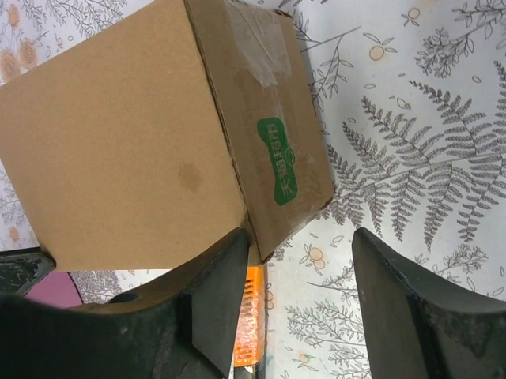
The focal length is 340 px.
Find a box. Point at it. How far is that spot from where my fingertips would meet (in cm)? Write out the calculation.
Where the fingertips would meet: at (300, 235), depth ~ 14.9 cm
Box: at (155, 130), depth ~ 15.3 cm
Ahead = object depth - fingertip depth = 15.3 - 14.9 = 0.4 cm
Right of the fingertips ~ -6.5 cm
Down from the fingertips ~ -4.7 cm
Distance = sqrt(ahead**2 + right**2 + down**2) = sqrt(0.4**2 + (-6.5)**2 + (-4.7)**2) = 8.0 cm
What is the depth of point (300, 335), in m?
0.272
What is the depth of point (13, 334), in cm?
3.4
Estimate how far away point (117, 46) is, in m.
0.150
